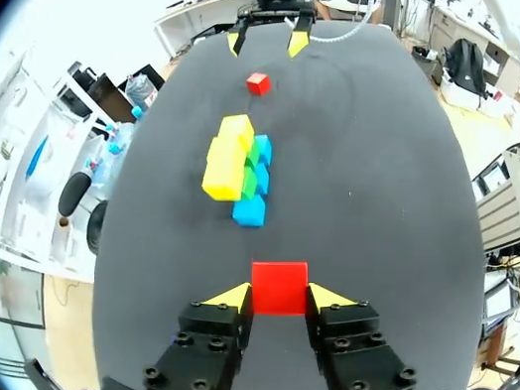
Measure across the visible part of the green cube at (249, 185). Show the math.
True size ≈ 3.4 cm
Edge pixels: (248, 198), (251, 169)
Size in pixels = sqrt((251 - 248)^2 + (198 - 169)^2) = 29 px
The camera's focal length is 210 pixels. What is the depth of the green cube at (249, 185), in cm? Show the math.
Distance from the camera = focal length * true size / size in pixels = 210 * 3.4 / 29 = 24.6 cm
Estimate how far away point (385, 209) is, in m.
0.245
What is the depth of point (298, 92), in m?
0.344
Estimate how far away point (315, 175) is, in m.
0.279
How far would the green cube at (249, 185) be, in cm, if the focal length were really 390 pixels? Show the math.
Distance from the camera = focal length * true size / size in pixels = 390 * 3.4 / 29 = 45.7 cm
